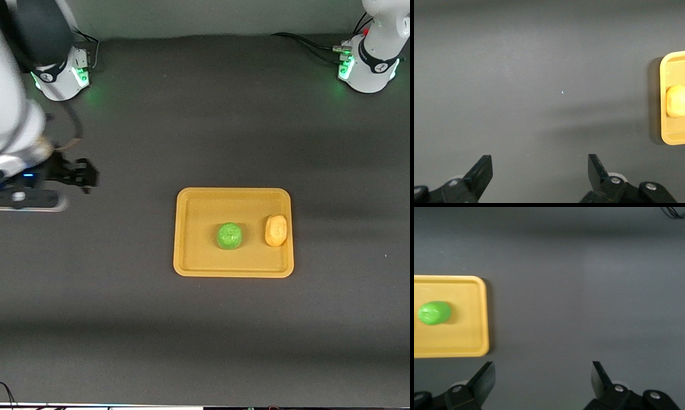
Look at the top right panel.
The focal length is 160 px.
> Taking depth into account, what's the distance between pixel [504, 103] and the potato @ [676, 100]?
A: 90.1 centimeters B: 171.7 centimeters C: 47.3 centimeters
C
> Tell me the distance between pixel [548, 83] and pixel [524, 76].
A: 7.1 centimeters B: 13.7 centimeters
A
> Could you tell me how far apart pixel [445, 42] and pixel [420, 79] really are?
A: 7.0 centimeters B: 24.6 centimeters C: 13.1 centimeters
C
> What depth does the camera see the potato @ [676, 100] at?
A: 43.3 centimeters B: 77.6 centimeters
A
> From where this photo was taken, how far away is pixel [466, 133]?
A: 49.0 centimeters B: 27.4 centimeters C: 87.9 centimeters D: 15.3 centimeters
A
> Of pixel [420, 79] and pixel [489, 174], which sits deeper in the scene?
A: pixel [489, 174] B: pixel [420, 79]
B
